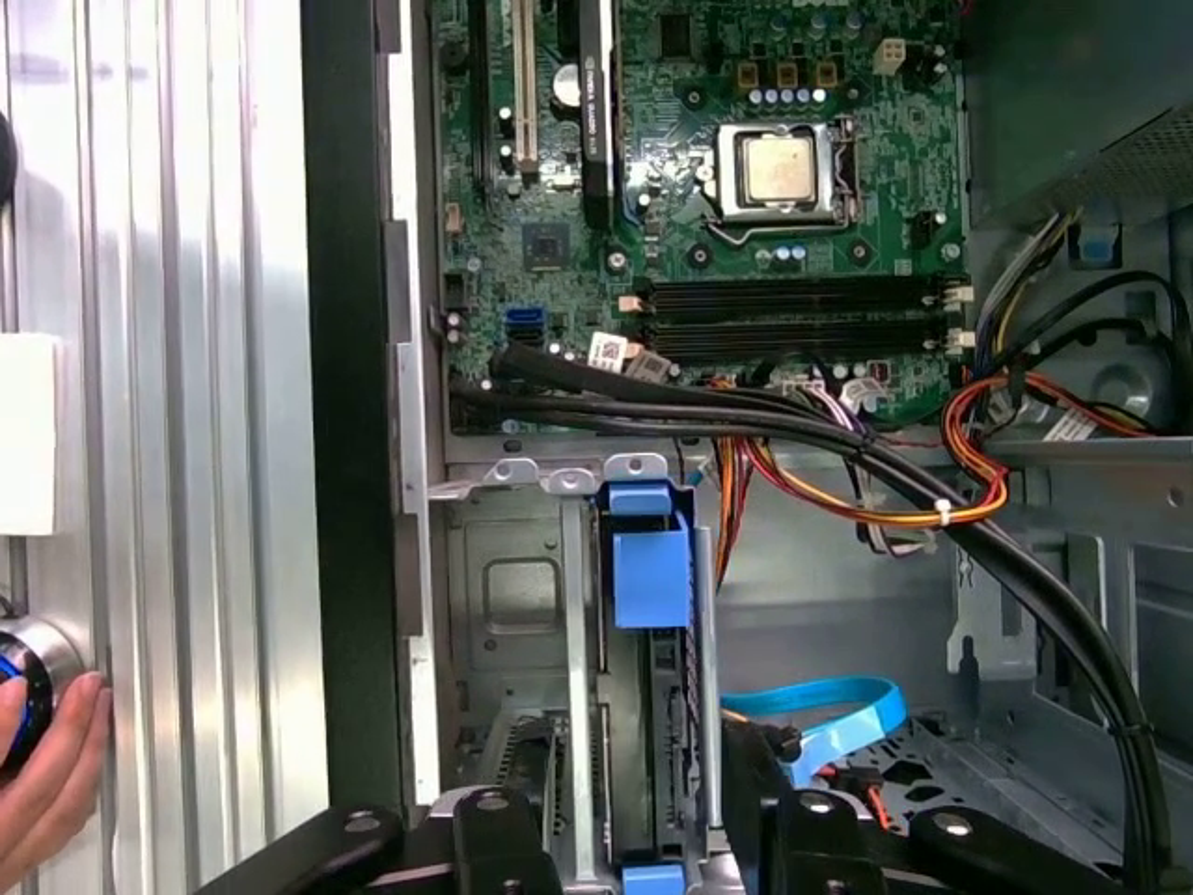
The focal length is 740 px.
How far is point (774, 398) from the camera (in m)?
0.29
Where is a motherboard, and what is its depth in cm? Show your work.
Location: (698, 191)
Endpoints: (442, 209), (964, 209)
Size in pixels = 964 - 442 = 522 px
Actual size ≈ 24.4 cm
Depth = focal length · actual size / size in pixels = 740 · 24.4 / 522 = 34.6 cm
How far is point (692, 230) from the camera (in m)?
0.34
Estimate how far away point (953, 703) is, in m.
0.36
